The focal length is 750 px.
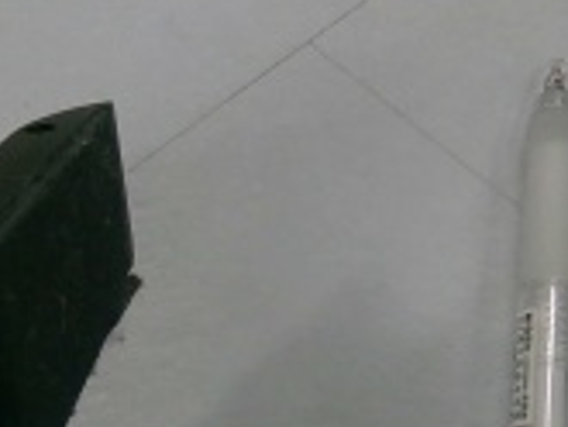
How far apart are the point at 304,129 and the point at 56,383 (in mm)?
90

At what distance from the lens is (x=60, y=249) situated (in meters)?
0.088

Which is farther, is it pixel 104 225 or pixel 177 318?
pixel 177 318

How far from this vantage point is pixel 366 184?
0.505 ft

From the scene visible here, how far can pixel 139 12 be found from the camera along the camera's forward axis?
18.9cm

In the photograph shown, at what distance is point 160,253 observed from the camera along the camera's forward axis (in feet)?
0.499

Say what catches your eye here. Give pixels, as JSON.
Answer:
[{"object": "clear pen", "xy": [545, 328]}]

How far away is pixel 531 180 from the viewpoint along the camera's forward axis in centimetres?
14.8

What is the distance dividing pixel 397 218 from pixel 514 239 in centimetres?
2.3

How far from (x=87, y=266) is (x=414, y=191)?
0.076 meters

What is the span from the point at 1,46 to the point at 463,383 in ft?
0.446

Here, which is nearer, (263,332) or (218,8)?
(263,332)

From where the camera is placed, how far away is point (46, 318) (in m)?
0.084

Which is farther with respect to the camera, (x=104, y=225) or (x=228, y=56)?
(x=228, y=56)

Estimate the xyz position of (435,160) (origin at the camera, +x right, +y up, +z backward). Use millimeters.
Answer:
(32, 11, -155)

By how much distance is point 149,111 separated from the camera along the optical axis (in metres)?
0.171

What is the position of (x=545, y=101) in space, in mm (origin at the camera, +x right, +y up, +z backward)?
(57, 24, -158)

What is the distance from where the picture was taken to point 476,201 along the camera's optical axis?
5.84 inches
